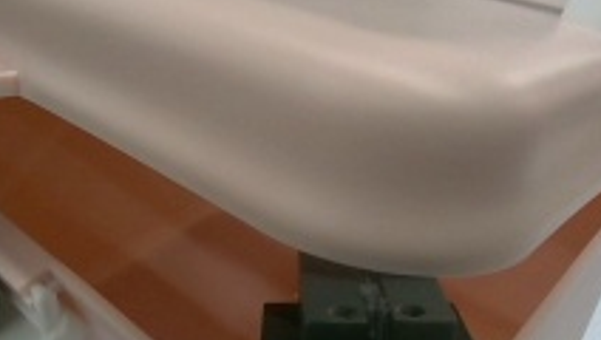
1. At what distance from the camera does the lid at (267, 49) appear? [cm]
Approximately 8.0 cm.
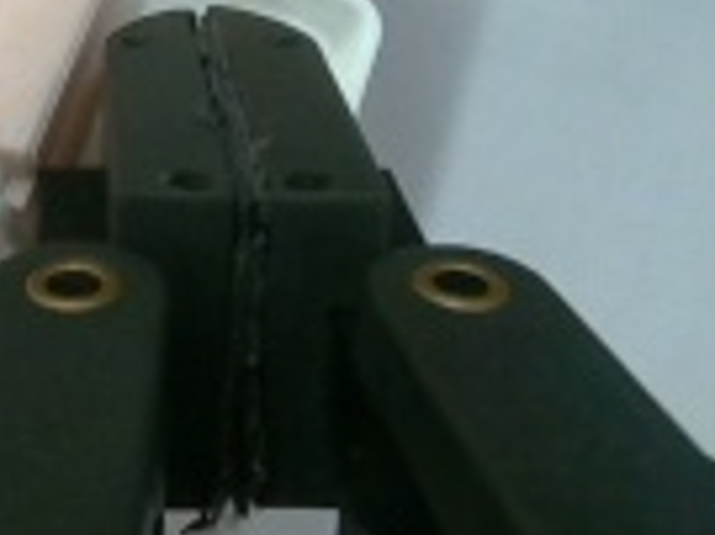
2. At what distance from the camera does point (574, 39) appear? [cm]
Approximately 23.9 cm.
